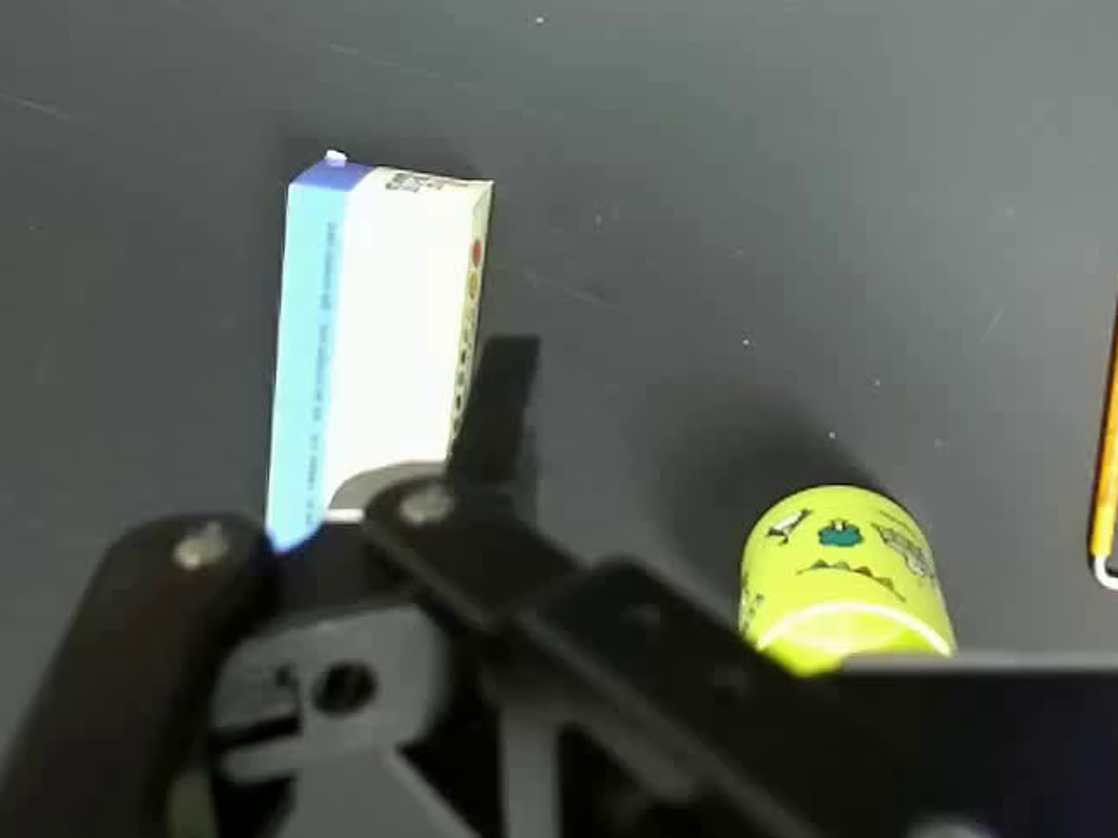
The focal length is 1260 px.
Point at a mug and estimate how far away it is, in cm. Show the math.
Location: (839, 557)
Edge pixels: (740, 590), (935, 564)
Span in pixels = √((935 - 740)² + (590 - 564)²) = 197 px
Real span ≈ 7.9 cm
Depth = focal length · real span / span in pixels = 1260 · 7.9 / 197 = 50.5 cm
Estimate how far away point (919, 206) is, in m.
0.512
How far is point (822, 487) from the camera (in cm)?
54.8
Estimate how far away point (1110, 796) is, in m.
0.084
